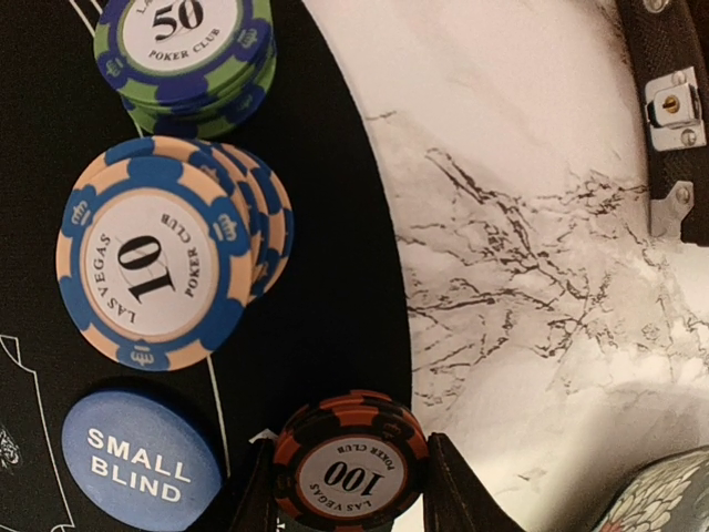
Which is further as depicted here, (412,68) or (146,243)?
(412,68)

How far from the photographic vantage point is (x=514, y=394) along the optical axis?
0.352 ft

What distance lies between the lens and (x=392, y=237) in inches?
3.70

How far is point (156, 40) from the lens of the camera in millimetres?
63

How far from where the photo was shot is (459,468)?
7.3 centimetres

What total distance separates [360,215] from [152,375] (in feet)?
0.219

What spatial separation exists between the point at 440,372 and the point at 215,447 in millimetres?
65

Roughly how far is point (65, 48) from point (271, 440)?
120 mm

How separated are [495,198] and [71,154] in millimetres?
115

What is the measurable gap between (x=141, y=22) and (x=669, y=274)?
193 millimetres

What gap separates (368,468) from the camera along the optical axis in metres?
0.082

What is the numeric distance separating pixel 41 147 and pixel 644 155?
19.7cm

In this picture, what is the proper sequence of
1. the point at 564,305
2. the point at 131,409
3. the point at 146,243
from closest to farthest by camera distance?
the point at 146,243 < the point at 131,409 < the point at 564,305

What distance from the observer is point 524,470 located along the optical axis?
0.112 m

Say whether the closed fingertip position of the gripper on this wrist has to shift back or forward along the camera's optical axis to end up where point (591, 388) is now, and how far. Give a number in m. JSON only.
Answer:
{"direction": "forward", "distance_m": 0.020}

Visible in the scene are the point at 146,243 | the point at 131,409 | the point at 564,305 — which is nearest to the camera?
the point at 146,243

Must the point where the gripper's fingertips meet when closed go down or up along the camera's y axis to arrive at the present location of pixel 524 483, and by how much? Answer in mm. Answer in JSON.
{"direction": "down", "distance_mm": 28}

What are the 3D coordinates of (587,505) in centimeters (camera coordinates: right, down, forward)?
(10.7, 10.7, 12.1)

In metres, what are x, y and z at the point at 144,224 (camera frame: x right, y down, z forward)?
(-0.036, -0.007, 0.061)

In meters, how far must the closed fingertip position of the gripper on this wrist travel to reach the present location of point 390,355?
0.030

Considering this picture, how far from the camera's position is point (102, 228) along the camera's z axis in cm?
6.0

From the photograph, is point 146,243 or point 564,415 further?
point 564,415

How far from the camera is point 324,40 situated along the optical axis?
8.7 cm

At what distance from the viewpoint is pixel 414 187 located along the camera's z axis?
0.096 meters

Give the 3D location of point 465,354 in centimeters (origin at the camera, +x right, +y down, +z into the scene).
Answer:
(3.4, 2.6, 10.3)

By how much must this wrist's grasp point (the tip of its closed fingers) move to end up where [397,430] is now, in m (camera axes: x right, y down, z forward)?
(0.011, -0.013, -0.012)
